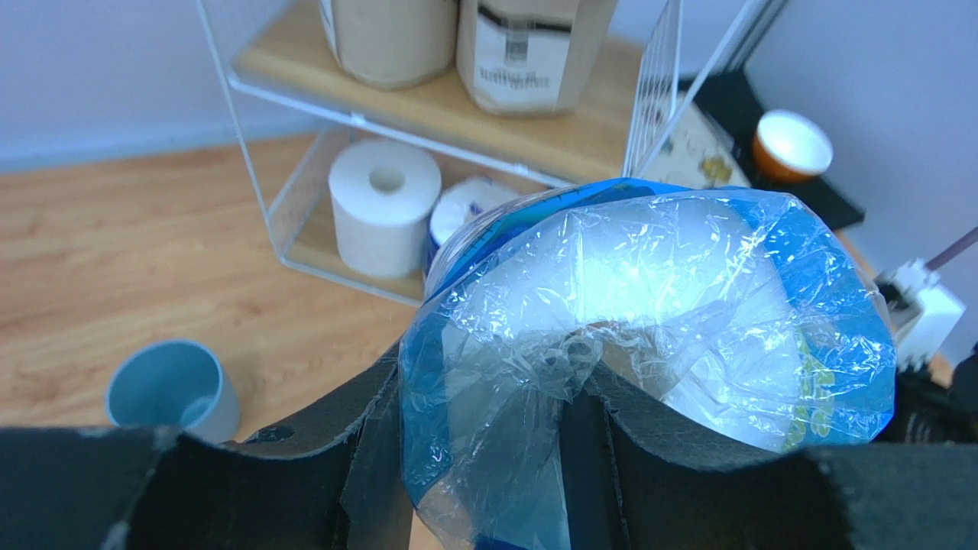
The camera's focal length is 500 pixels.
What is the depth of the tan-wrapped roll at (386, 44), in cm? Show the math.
Physical size: about 8.7 cm
Edges: (330, 44), (454, 44)
Apparent size = 454 - 330 = 124 px
Distance = focal length * physical size / apparent size = 500 * 8.7 / 124 = 35.1 cm
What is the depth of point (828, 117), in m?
0.79
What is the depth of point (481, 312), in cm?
11.7
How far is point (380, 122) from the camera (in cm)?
35.7
